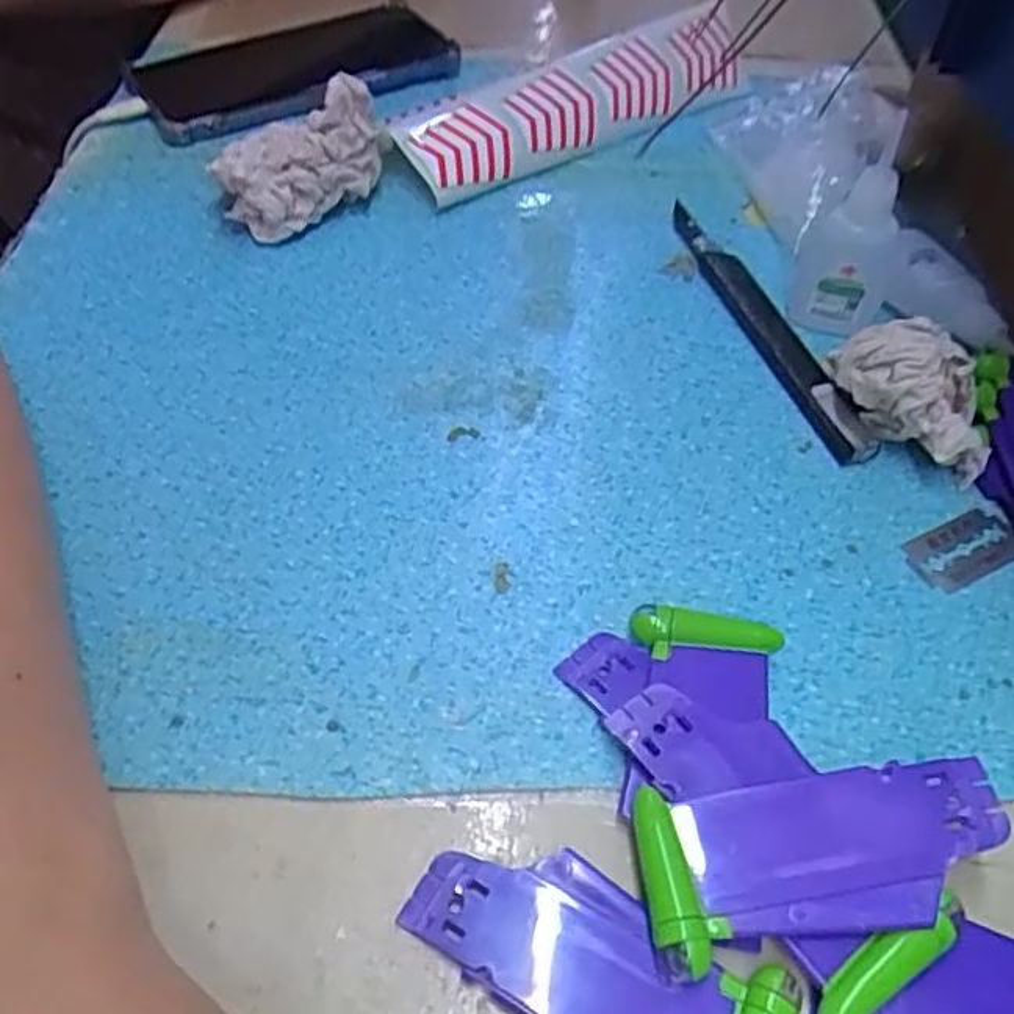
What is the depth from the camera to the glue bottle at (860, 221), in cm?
35.0
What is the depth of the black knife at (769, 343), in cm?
36.5
